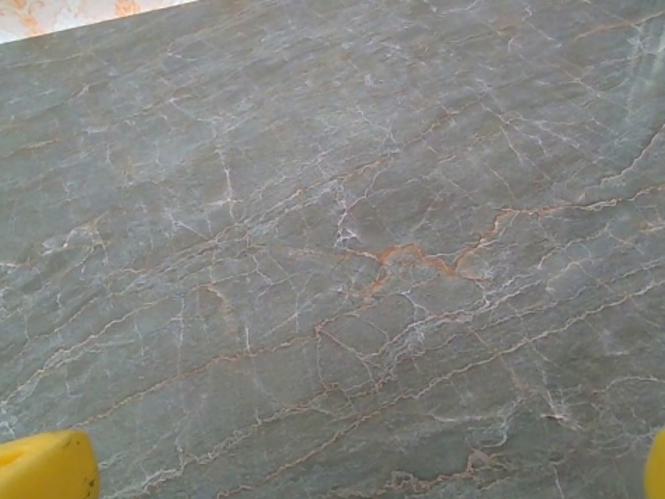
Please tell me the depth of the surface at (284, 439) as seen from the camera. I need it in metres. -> about 0.172 metres
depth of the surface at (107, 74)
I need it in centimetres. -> about 34.2 centimetres
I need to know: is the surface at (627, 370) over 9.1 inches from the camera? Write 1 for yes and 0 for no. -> 0
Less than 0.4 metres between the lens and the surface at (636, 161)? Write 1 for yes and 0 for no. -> 1
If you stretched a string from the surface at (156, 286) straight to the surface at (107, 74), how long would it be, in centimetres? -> about 18.3 centimetres
